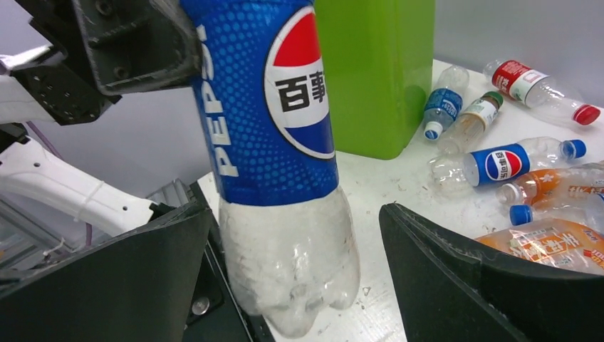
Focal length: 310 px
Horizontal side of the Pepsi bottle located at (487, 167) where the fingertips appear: left
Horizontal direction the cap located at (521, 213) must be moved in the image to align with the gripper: left.
